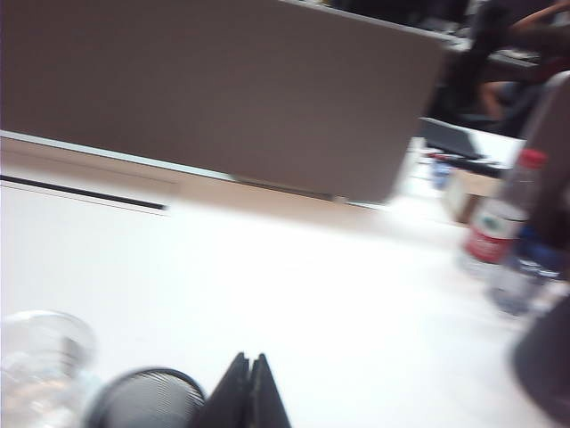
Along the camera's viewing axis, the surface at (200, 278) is 57.9 centimetres out.
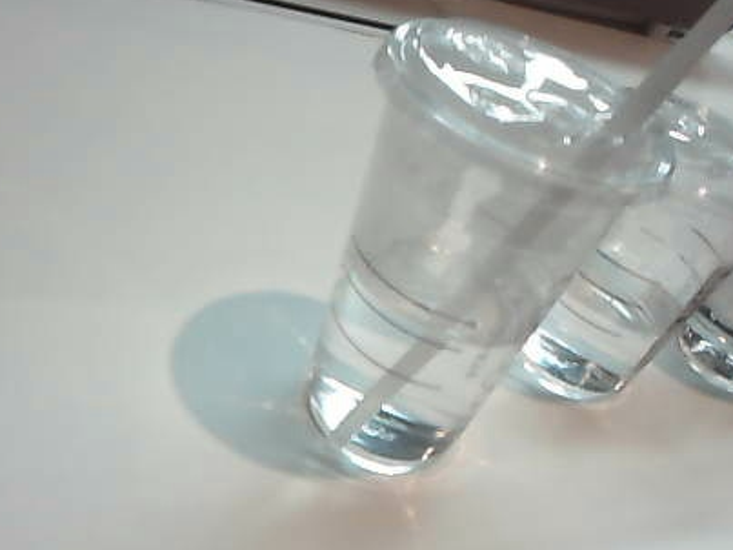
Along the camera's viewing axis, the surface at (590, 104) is 25.8 centimetres out.
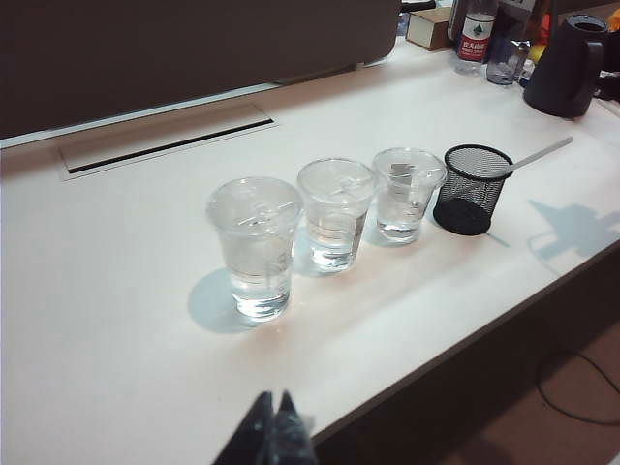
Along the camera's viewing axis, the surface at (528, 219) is 66.7 centimetres out.
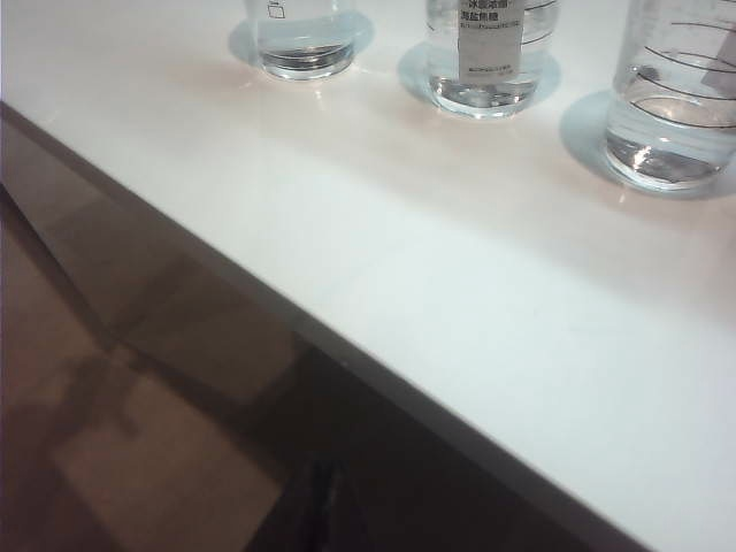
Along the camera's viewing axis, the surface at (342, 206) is 25.7 centimetres out.
